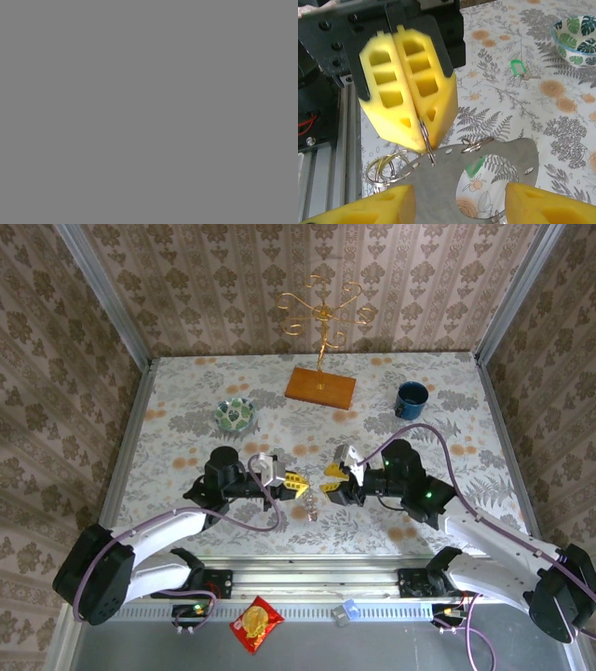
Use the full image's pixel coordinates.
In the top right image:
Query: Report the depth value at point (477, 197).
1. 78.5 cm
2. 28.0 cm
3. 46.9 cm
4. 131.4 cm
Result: 2.
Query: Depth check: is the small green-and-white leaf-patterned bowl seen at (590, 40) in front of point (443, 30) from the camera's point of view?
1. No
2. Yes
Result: 1.
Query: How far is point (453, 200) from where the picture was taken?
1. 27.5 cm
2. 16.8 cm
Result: 1.
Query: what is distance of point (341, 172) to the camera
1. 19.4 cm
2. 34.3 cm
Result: 2.
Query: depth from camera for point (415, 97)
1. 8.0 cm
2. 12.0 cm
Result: 2.
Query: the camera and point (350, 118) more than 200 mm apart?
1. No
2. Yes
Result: 2.
